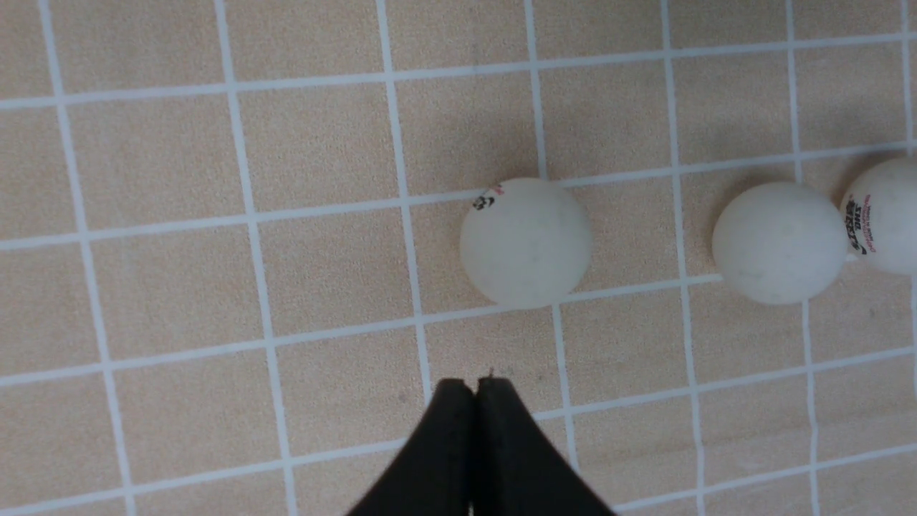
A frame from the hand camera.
A grasp on the smooth round white ball at [526, 231] requires a jaw opening of about 3.8 cm.
The range from the camera to the smooth round white ball at [526, 231] is 17.8 cm.
